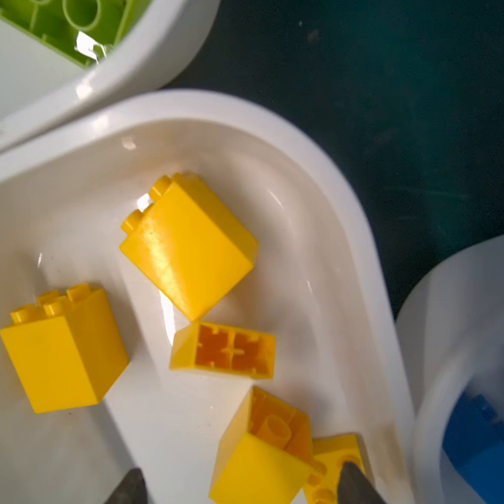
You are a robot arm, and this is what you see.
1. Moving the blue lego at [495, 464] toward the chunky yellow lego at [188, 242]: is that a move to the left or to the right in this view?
left
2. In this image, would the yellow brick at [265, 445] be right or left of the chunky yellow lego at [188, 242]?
right
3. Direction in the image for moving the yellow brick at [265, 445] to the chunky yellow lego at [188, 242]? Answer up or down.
up
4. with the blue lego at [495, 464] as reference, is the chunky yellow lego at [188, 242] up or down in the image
up
